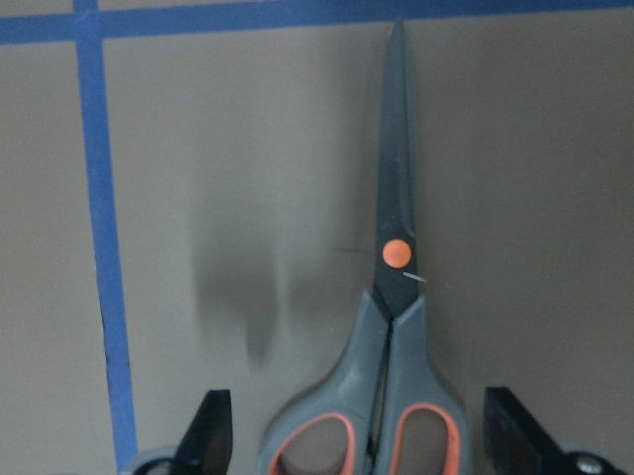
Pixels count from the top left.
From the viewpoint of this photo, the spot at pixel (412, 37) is 16.3cm away.
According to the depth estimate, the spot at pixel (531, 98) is 16.2cm from the camera.
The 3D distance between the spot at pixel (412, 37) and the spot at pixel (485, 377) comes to 13.0cm.
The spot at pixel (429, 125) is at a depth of 16.6cm.
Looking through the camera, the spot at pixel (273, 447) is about 18.0cm away.
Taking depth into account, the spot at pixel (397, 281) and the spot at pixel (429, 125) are 5.8cm apart.
